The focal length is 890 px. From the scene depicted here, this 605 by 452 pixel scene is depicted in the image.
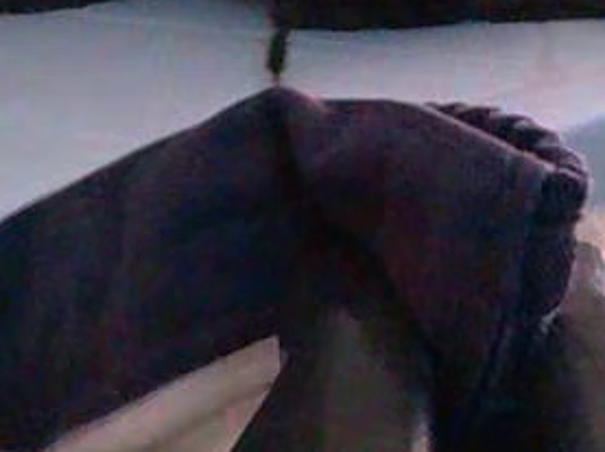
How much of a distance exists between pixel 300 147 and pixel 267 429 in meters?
0.034

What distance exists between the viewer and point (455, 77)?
12.52 inches

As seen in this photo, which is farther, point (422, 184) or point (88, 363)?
point (88, 363)

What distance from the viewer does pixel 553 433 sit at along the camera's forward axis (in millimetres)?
59

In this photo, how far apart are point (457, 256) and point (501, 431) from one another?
0.013 metres

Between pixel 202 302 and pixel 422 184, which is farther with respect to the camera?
pixel 202 302

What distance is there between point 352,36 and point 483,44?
53mm

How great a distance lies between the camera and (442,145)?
67 millimetres

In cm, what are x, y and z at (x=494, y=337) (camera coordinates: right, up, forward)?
(1.4, -0.8, 6.2)

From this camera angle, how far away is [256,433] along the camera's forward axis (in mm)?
62

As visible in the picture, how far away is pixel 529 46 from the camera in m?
0.345

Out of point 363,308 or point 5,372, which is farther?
point 5,372

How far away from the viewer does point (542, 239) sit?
6.1 centimetres

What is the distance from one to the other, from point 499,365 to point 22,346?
0.236 ft

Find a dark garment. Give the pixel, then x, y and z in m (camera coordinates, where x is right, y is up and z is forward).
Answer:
(121, 367), at (-0.021, -0.017, 0.107)

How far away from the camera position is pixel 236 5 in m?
0.396

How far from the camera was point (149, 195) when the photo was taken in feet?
0.348

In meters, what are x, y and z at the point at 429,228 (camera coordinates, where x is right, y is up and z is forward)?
(0.010, 0.000, 0.068)
